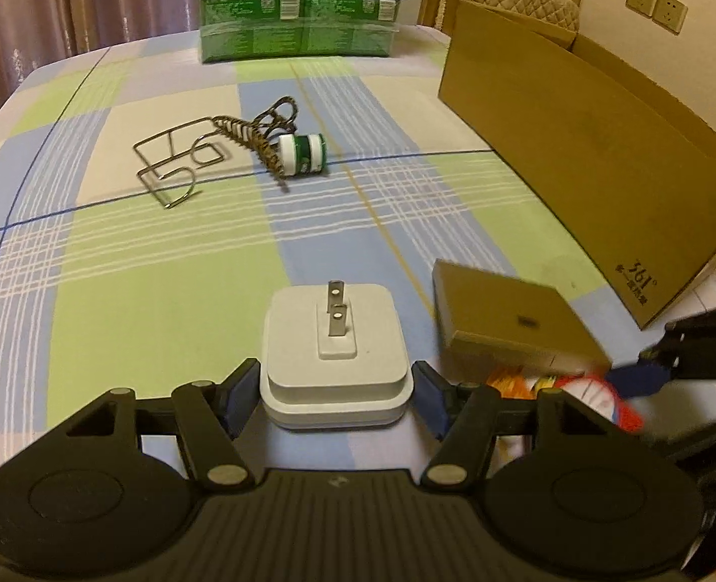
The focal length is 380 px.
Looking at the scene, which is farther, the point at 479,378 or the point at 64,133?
the point at 64,133

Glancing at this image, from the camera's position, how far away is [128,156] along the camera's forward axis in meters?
0.262

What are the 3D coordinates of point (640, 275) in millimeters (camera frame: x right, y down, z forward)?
(208, -9, 218)

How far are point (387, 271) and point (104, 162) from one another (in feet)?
0.837

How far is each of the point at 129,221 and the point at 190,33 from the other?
1.534ft

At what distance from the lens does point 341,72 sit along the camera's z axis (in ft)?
1.328

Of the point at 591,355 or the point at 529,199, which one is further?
the point at 529,199

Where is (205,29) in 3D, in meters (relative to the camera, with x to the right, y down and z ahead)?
(-0.181, -0.315, 0.346)

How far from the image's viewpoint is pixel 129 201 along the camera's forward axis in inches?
9.11

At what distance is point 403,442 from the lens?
164 mm

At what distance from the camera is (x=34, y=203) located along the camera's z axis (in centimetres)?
21.7

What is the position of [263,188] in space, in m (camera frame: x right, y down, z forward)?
(-0.068, -0.074, 0.257)

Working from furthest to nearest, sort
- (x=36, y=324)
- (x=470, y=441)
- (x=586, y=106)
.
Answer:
(x=586, y=106) → (x=36, y=324) → (x=470, y=441)

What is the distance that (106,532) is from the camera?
3.8 centimetres

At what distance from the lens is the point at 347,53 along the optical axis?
17.35 inches

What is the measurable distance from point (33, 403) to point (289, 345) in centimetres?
14.9

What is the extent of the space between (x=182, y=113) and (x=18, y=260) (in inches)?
8.29

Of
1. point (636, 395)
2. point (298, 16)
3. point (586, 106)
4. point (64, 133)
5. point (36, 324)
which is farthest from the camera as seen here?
point (298, 16)

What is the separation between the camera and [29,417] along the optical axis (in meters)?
0.131

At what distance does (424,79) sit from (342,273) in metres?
0.349

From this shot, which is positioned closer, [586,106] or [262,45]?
[586,106]

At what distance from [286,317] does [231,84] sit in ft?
1.095

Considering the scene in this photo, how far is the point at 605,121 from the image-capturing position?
8.17 inches
